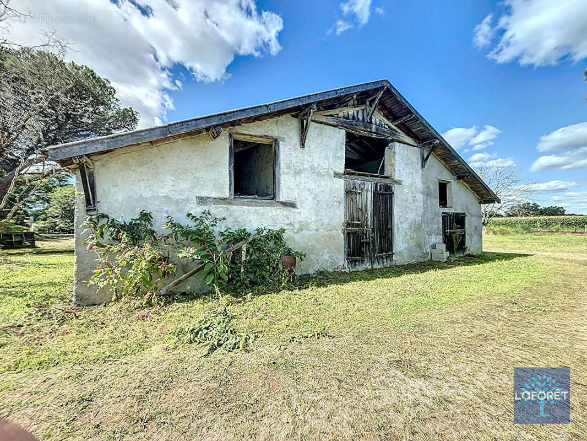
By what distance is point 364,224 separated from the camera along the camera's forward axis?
7066 millimetres

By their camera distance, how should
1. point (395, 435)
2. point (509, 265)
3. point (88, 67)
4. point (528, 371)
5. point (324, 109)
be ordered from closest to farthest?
point (395, 435)
point (528, 371)
point (324, 109)
point (509, 265)
point (88, 67)

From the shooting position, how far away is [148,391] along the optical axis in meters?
2.00

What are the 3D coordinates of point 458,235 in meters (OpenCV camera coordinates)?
(6.56, 0.58, 9.87)

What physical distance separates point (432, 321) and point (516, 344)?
2.87 ft

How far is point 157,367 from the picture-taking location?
233 cm

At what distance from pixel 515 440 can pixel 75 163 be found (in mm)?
5788

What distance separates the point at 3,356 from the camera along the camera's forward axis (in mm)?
2508

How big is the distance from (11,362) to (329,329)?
3274mm

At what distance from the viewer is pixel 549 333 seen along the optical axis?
10.0ft

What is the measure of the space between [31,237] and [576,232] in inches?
1550

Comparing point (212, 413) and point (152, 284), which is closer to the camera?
point (212, 413)

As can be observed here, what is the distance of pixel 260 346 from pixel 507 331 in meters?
3.10

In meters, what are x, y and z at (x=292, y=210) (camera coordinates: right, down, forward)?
(-0.03, -0.23, 5.94)

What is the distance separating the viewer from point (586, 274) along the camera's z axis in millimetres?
6516

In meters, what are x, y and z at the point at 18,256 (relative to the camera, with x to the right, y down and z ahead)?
(-10.61, 1.37, 9.61)

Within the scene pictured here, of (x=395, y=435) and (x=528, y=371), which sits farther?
(x=528, y=371)

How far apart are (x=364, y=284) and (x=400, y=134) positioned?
5351 mm

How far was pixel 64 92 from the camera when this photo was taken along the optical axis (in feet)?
29.9

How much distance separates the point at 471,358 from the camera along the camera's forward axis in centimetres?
249

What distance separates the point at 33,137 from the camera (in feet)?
23.8

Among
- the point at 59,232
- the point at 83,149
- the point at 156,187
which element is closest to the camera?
the point at 83,149

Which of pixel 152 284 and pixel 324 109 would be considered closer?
pixel 152 284
